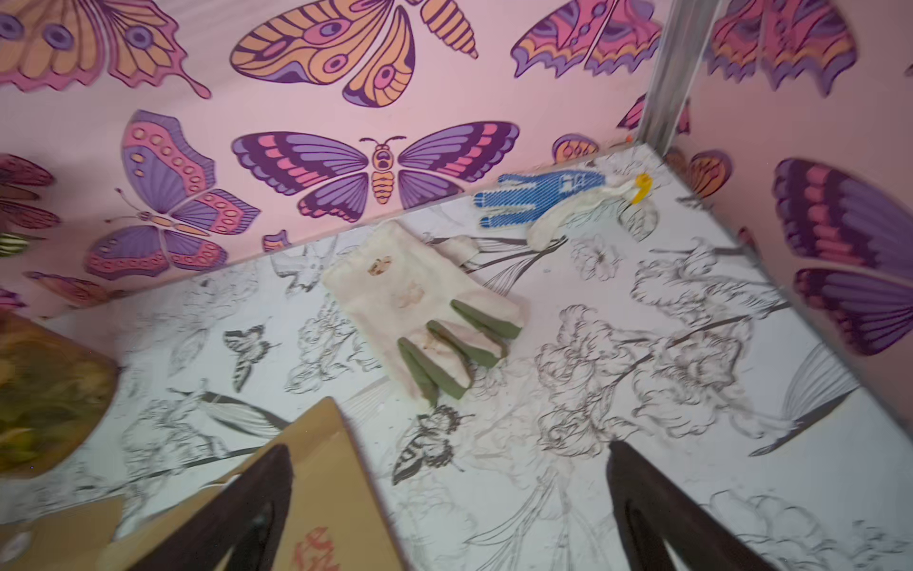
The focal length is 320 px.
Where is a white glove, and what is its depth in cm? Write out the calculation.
Location: (429, 319)
Edges: (373, 352), (461, 271)
Size in pixels = √((461 − 373)² + (352 − 271)²) = 120 px
Physical size ≈ 13.3 cm
Depth = focal length × physical size / size in pixels = 320 × 13.3 / 120 = 35.5 cm
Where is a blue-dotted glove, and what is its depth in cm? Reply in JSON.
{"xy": [524, 197], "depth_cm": 42.8}
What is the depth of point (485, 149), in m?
0.464
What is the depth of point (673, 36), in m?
0.385
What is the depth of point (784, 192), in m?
0.329
